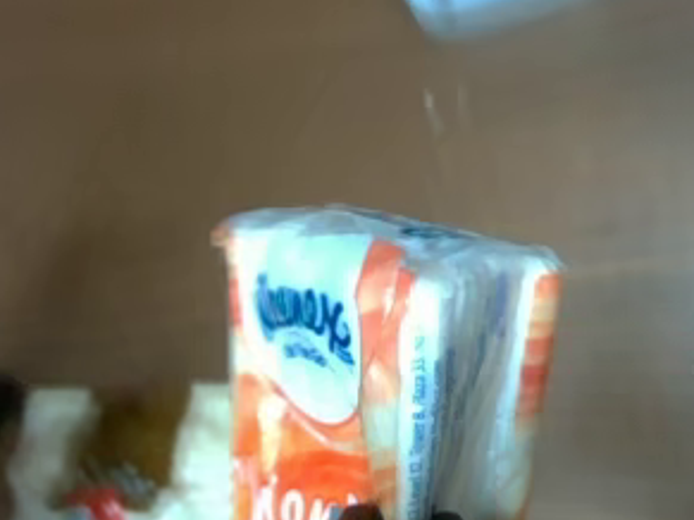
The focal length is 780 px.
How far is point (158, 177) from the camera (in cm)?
41.9
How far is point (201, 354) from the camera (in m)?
0.389
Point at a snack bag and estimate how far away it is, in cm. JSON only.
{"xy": [389, 308], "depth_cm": 9.0}
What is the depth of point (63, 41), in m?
0.465
